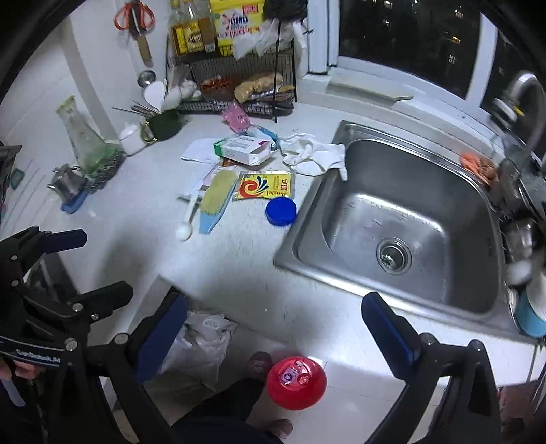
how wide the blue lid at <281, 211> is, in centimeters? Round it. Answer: 4 centimeters
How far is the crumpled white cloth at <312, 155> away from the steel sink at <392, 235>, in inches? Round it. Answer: 12 inches
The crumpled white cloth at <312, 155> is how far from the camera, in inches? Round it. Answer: 13 inches
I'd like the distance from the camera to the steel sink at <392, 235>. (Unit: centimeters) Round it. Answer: 47 centimeters
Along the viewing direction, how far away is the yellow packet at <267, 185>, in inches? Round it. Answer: 13 inches
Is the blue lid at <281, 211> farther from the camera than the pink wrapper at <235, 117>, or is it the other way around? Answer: the pink wrapper
